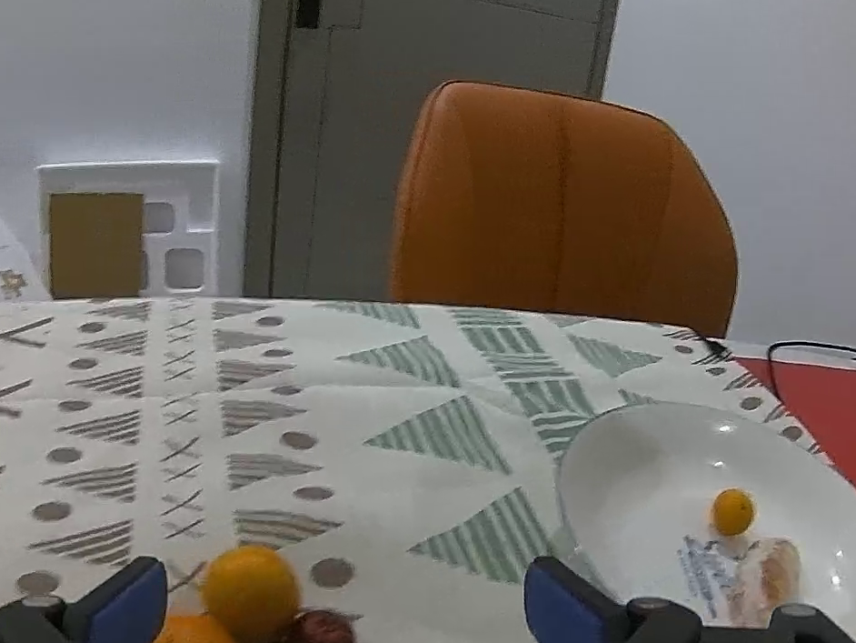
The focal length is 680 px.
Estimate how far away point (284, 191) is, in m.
1.620
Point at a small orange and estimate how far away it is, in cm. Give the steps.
Pixel: (252, 588)
Edges: (216, 557), (287, 625)
Size in the image = √((287 - 216)² + (625 - 557)²) = 98 px
Physical size ≈ 3.7 cm
Depth = focal length · physical size / size in the image = 680 · 3.7 / 98 = 25.7 cm
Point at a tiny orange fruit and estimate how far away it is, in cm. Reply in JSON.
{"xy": [731, 515], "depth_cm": 31.5}
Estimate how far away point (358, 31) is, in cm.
142.3
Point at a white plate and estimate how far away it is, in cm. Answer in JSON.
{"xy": [640, 474], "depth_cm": 34.4}
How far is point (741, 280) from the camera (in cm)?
112.7
